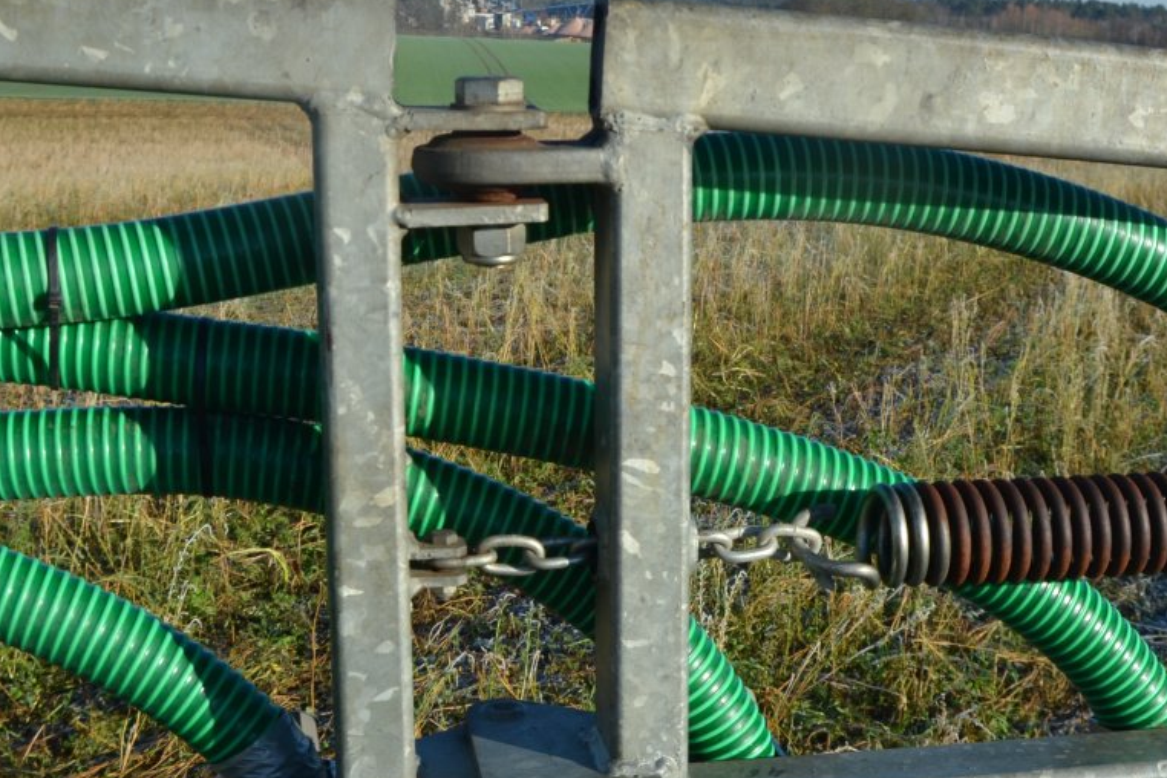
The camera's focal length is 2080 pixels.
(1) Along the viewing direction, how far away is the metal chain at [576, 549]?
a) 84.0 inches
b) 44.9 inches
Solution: b) 44.9 inches
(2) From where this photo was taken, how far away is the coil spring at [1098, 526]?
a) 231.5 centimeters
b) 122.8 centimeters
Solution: b) 122.8 centimeters
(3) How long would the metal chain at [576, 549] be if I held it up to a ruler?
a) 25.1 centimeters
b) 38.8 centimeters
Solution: a) 25.1 centimeters
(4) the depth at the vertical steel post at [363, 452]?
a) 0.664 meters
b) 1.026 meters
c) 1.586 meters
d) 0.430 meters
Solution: b) 1.026 meters
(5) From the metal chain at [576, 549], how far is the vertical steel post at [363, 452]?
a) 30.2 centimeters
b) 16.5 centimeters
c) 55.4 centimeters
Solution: b) 16.5 centimeters
